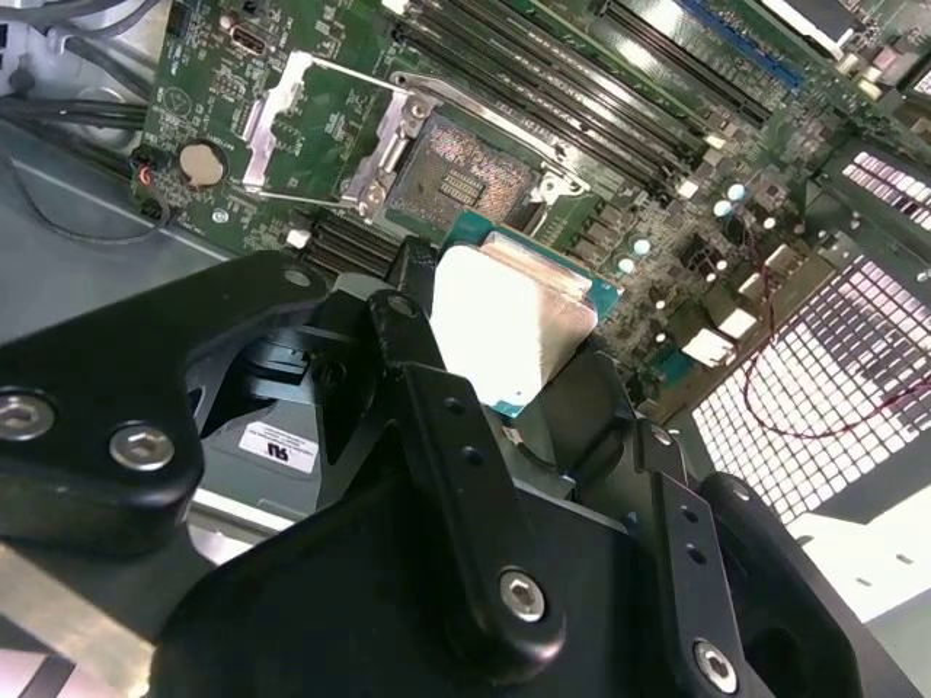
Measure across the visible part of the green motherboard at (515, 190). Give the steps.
Real span ≈ 31.9 cm
Opposite edges: (159, 190), (810, 190)
Span in pixels = 810 − 159 = 651 px
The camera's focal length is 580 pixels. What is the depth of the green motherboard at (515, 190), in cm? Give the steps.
Depth = focal length × real span / span in pixels = 580 × 31.9 / 651 = 28.4 cm
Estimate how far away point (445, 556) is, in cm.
6.5
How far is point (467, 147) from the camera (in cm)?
26.5
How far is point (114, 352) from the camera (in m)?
0.069
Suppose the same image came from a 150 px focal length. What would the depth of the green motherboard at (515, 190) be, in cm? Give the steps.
Depth = focal length × real span / span in pixels = 150 × 31.9 / 651 = 7.4 cm
